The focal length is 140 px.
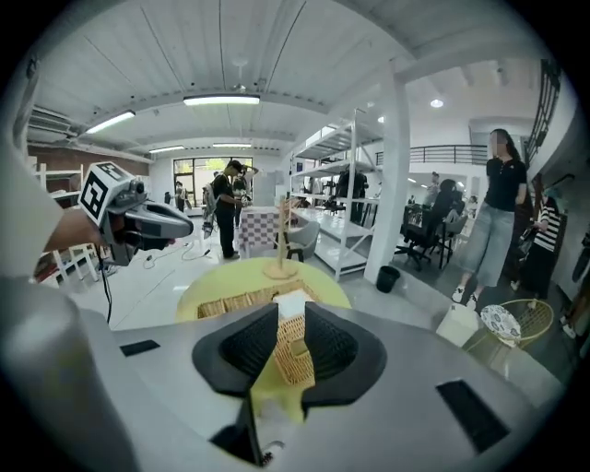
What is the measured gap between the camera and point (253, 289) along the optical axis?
49.9 cm

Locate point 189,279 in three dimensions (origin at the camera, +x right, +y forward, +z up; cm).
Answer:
(-136.0, 151.2, -60.9)

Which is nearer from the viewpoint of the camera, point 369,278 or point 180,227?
point 180,227

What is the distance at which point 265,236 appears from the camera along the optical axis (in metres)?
1.976

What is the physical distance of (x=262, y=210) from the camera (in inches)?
80.80

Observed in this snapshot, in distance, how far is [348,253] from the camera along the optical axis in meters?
1.626

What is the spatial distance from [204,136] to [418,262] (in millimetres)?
5269

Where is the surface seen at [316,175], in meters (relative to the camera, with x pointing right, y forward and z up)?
(0.459, 2.681, 1.167)

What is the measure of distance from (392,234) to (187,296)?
185.6 centimetres

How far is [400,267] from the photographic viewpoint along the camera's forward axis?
4.739ft

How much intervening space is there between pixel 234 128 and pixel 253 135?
57.8 cm

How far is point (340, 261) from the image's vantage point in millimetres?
1599

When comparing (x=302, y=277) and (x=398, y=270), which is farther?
(x=398, y=270)

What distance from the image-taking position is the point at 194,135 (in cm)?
286.4

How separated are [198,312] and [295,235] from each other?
126.8 centimetres

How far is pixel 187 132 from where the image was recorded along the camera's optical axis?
2.748 m

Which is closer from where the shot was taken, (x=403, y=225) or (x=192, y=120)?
(x=403, y=225)

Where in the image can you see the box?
(295, 358)
